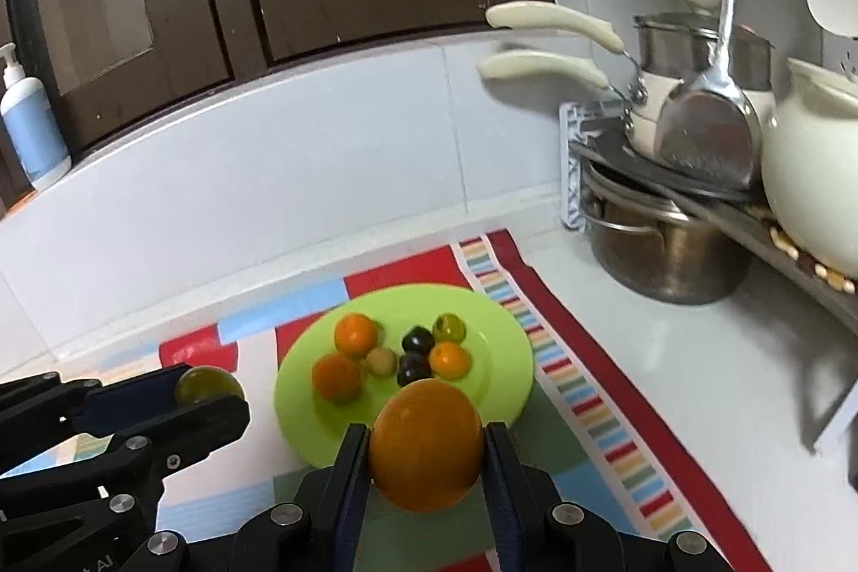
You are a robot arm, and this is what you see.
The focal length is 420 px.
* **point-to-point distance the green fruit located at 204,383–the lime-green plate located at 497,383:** 9.2in.
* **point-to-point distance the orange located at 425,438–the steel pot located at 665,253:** 13.5in.
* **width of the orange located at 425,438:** 1.2in.
